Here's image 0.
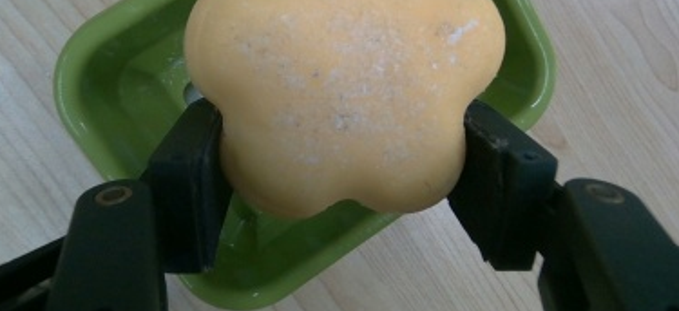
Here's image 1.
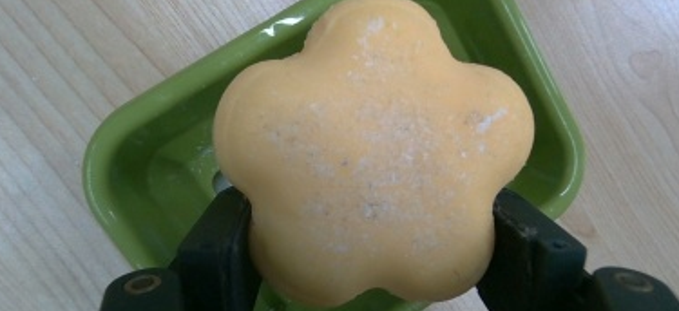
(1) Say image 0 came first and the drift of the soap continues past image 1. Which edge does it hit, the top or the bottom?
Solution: the bottom
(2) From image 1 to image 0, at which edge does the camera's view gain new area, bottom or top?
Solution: bottom
